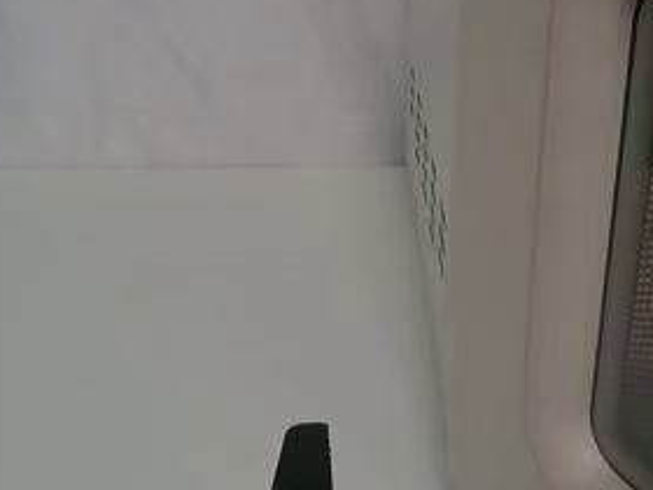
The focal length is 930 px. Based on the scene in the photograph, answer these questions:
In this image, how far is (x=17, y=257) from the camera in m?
0.498

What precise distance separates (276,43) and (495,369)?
322 mm

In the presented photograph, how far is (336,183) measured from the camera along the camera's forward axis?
1.850 ft

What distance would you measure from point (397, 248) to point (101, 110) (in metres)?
0.202

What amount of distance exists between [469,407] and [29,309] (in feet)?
0.815

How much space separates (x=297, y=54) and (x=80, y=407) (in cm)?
24.3

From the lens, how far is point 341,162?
22.93 inches

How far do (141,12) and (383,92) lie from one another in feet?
0.483

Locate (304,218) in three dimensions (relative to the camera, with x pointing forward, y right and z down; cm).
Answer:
(53.0, -1.1, -1.6)

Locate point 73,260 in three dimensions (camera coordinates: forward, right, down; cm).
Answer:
(49.7, -12.7, 0.6)

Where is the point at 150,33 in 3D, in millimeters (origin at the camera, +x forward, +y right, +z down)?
(544, -101, -123)

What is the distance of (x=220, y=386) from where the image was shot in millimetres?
413

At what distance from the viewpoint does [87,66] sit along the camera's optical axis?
1.821 feet

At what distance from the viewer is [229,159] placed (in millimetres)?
583

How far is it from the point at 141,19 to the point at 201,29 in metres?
0.034

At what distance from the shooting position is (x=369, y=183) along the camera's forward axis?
0.563 m

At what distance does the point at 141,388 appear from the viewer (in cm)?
41.3

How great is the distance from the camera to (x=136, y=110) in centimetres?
56.9
